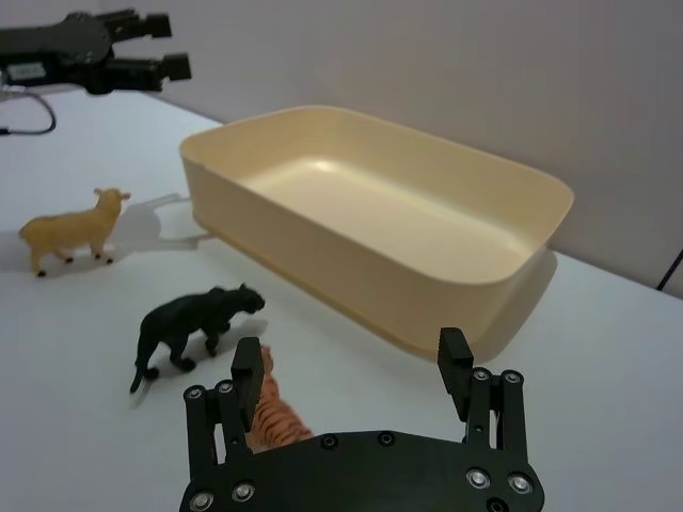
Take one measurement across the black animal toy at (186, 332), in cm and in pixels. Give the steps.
Real size ~ 9.1 cm
Opposite edges: (136, 356), (261, 298)
Size in pixels = sqrt((261 - 136)**2 + (356 - 298)**2) = 138 px
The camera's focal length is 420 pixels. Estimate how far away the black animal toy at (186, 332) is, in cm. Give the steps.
Distance from the camera = focal length * real size / size in pixels = 420 * 9.1 / 138 = 27.7 cm
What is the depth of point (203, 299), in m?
0.29
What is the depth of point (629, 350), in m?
0.36
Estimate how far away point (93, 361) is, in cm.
29.9
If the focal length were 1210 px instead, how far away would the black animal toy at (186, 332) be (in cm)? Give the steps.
Distance from the camera = focal length * real size / size in pixels = 1210 * 9.1 / 138 = 79.8 cm
